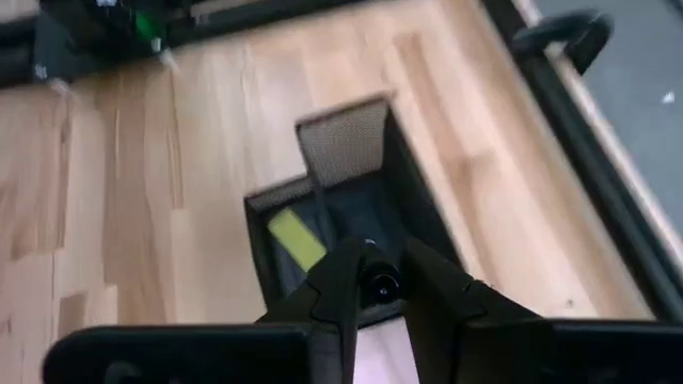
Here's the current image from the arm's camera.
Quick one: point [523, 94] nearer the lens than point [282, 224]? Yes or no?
no
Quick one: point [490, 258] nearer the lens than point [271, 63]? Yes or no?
yes
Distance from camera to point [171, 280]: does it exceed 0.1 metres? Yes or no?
yes
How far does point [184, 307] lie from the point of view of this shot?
0.252 metres
